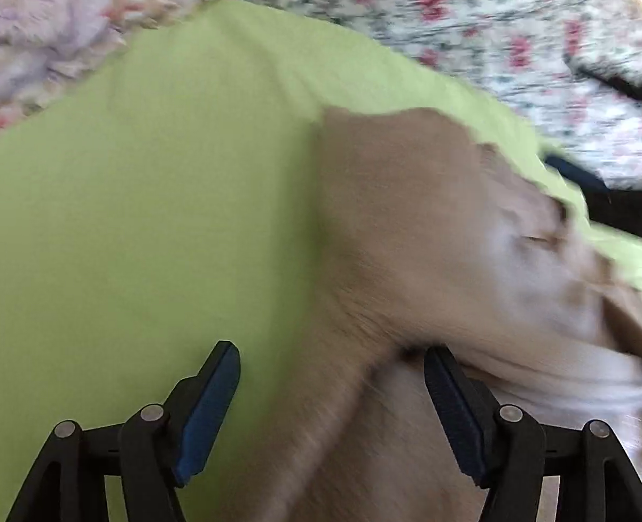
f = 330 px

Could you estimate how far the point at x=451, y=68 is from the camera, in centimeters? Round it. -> approximately 37 centimetres
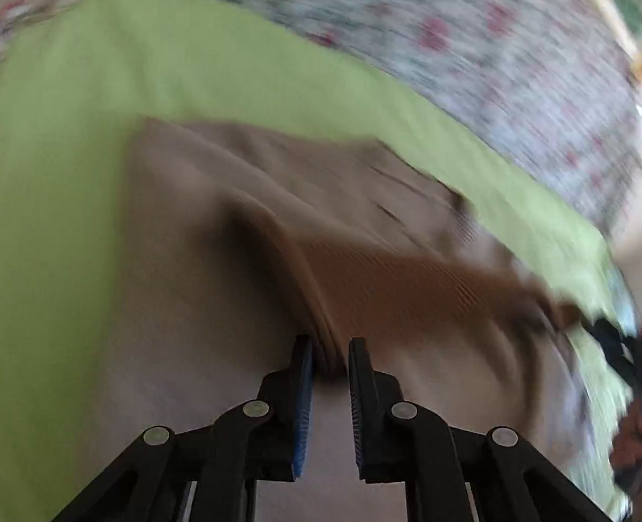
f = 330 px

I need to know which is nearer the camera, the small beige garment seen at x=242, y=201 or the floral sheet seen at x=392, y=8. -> the small beige garment
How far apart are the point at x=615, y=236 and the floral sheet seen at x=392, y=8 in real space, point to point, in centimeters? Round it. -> approximately 96 centimetres
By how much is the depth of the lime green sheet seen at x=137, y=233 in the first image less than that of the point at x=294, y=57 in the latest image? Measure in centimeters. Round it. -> 16 centimetres
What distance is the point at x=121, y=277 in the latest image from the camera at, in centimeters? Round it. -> approximately 16 centimetres
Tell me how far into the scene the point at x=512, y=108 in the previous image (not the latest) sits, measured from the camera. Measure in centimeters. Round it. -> approximately 39 centimetres
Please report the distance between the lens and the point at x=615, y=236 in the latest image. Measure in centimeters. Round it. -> approximately 72 centimetres
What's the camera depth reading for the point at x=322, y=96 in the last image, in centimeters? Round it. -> approximately 31 centimetres
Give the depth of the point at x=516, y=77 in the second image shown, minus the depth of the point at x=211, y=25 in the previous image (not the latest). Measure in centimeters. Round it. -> 11 centimetres
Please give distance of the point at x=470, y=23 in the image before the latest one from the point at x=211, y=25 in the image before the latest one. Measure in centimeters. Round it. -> approximately 31 centimetres
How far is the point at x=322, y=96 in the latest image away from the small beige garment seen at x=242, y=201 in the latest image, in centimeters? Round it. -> approximately 17 centimetres
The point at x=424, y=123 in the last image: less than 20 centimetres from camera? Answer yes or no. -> no
